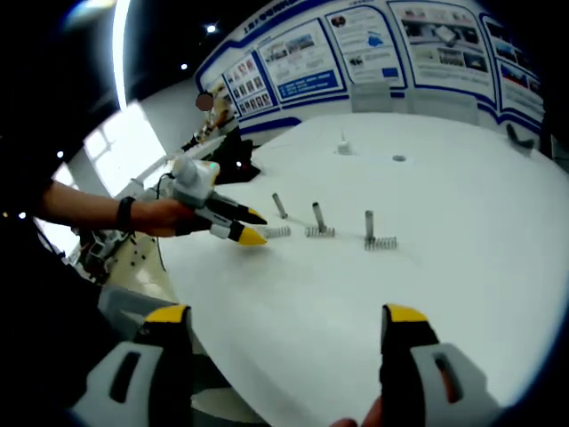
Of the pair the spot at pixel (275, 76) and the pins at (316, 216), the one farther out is the spot at pixel (275, 76).
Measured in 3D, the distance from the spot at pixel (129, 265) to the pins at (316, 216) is 3.144 meters.
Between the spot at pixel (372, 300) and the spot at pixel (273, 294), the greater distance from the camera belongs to the spot at pixel (273, 294).
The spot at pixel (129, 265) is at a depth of 2.070 meters.
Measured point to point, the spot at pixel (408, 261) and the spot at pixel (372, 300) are 0.080 meters apart.
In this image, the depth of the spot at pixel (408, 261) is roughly 0.222 meters.
